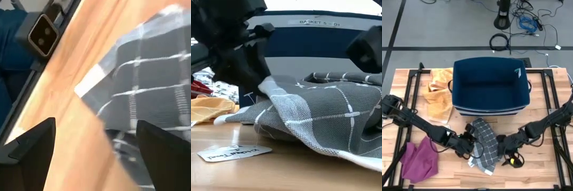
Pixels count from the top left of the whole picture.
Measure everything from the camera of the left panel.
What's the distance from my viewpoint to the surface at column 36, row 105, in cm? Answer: 23.1 cm.
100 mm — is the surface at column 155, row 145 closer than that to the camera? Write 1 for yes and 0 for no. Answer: 1
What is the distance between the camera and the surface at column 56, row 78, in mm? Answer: 240 mm.
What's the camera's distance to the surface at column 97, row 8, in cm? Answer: 27.4 cm.
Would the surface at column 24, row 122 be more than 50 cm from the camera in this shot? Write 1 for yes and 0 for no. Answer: 0
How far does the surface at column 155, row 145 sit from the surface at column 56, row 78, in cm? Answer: 18.2 cm.
